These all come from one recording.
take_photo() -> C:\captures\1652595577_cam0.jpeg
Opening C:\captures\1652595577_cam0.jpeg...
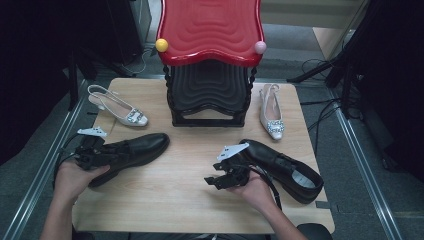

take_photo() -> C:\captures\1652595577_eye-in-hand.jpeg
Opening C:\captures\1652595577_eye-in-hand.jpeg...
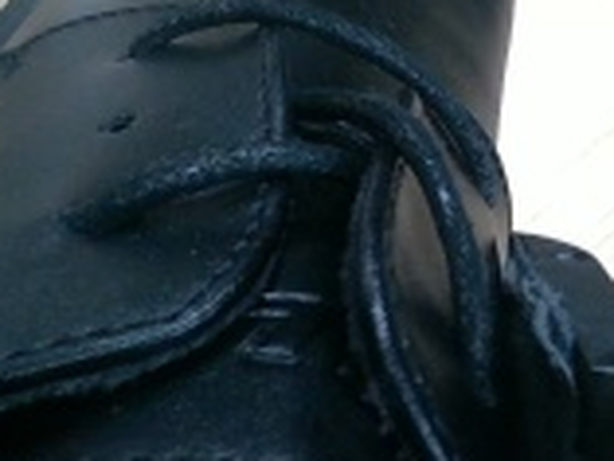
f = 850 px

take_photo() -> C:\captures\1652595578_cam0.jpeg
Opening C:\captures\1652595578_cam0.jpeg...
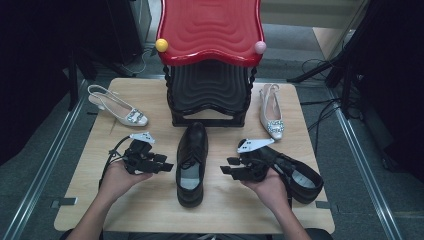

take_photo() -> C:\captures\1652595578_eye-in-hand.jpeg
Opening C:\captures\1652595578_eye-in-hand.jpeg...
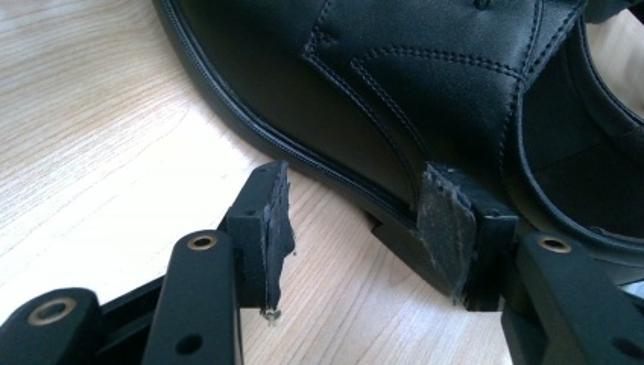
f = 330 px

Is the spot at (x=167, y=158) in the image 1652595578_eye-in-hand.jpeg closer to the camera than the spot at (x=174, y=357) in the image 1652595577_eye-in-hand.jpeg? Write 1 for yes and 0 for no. 0
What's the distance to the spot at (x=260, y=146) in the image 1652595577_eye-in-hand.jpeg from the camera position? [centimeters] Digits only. 8.6
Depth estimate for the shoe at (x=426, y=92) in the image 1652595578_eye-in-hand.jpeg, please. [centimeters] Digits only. 10.7
